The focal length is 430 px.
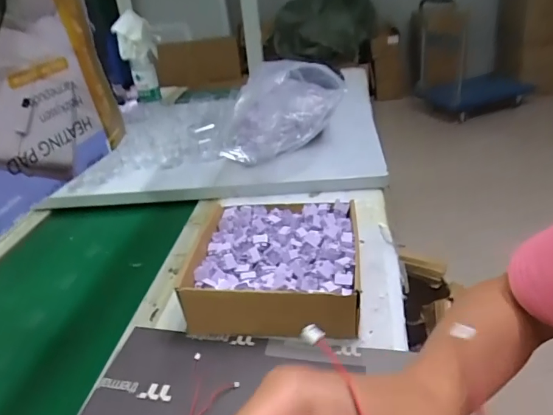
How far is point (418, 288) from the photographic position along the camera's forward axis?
3.547ft

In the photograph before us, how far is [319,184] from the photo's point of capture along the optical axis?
2.553 ft

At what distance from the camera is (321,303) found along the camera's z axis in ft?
1.53

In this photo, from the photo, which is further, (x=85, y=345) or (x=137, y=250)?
(x=137, y=250)

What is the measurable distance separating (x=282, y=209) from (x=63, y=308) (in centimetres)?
33.8

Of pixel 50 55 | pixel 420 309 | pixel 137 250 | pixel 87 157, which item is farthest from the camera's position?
pixel 420 309

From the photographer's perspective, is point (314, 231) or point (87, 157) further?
point (314, 231)

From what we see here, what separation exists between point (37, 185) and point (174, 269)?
0.31 meters

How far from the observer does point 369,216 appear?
28.30 inches

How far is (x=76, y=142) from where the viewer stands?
0.40 meters

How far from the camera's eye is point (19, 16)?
33.6 centimetres

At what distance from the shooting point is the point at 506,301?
344mm

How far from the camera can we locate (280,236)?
1.908ft

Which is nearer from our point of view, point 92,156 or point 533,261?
point 533,261

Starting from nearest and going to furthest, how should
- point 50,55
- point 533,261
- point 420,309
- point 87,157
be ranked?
point 533,261 → point 50,55 → point 87,157 → point 420,309

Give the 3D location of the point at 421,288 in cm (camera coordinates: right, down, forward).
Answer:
(36.5, 20.4, 108.4)

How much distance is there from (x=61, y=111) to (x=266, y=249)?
0.29 meters

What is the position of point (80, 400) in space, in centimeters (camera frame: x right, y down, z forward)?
(-25.0, 24.6, 55.1)

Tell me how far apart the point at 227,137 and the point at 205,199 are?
12.8 centimetres

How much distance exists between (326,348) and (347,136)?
0.59 meters

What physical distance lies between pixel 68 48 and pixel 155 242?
19.77 inches

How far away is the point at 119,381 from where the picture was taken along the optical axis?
46.6 centimetres

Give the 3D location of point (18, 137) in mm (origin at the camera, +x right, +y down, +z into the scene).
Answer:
(-201, -55, 337)
